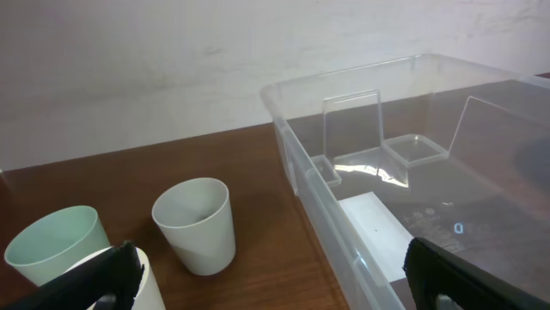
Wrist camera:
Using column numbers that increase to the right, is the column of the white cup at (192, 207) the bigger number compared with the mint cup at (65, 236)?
Yes

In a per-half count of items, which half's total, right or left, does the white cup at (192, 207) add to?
Left

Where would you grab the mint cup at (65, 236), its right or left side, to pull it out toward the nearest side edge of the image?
Left

